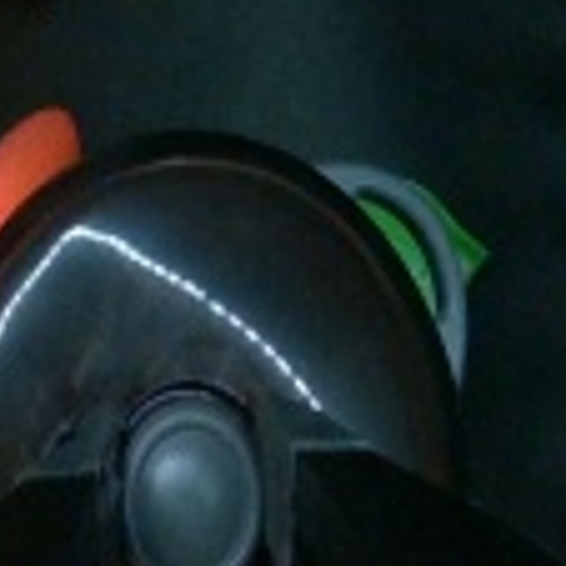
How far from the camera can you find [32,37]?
21.6 cm

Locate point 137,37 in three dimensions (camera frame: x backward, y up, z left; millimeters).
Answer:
(-220, 51, 41)

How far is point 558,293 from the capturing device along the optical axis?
0.23 metres

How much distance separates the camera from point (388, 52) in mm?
227

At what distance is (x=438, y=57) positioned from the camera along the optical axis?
229 millimetres

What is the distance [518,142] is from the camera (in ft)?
0.75

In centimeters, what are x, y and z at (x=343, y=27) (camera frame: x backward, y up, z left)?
(-22.7, 5.3, -1.6)

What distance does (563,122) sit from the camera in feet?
0.76

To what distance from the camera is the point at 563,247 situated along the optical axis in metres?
0.23

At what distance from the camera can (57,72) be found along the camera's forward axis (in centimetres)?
21.6

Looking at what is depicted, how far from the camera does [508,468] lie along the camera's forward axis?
0.736 ft
